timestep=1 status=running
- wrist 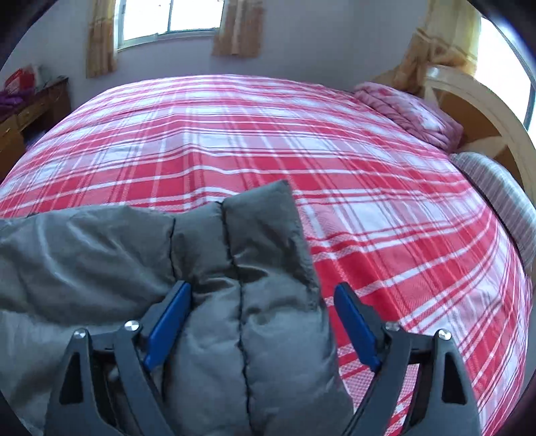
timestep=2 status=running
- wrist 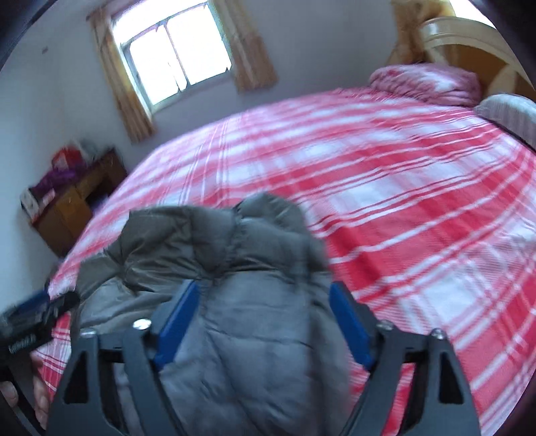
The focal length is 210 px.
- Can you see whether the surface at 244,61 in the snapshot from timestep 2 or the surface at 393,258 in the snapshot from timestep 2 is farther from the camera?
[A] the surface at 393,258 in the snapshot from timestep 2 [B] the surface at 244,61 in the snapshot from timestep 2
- B
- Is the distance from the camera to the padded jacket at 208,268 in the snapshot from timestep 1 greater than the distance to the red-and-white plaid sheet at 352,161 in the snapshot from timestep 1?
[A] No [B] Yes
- A
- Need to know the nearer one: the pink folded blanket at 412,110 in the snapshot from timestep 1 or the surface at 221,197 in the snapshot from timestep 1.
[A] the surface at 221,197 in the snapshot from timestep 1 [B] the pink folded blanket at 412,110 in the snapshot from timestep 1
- A
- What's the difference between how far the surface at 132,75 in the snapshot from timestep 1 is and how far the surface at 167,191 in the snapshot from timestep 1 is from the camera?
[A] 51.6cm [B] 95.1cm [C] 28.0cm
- B
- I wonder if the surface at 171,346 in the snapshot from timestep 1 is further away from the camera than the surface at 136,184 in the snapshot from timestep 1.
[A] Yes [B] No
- B
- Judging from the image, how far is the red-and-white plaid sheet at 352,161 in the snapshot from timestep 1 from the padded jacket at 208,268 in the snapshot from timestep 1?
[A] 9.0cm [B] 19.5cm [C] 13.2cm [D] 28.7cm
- D
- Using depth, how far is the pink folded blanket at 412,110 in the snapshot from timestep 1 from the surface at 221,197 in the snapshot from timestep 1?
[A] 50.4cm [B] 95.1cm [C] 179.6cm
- B
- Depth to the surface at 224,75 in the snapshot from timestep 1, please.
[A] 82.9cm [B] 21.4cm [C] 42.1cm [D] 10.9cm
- A
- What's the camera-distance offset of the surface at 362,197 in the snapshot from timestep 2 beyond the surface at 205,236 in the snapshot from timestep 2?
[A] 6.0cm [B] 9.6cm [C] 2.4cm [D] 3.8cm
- D
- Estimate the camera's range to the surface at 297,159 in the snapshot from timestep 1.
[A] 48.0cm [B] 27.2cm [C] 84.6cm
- B
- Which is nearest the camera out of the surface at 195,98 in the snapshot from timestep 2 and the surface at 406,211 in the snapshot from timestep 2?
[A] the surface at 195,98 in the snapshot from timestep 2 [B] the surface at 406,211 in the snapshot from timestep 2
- B
